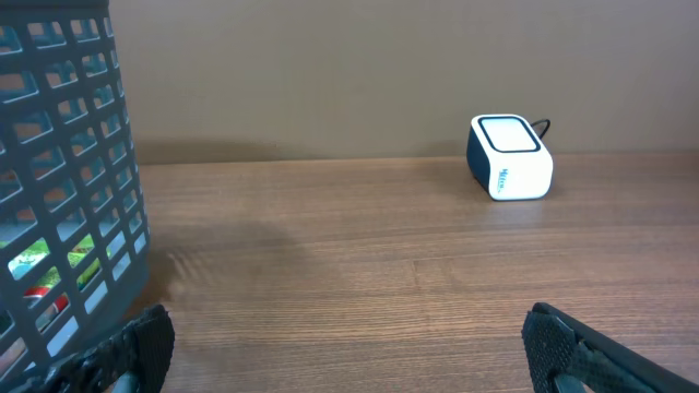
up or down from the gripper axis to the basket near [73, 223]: down
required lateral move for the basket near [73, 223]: left
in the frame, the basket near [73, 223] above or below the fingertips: above
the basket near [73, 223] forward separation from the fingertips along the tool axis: 142 mm
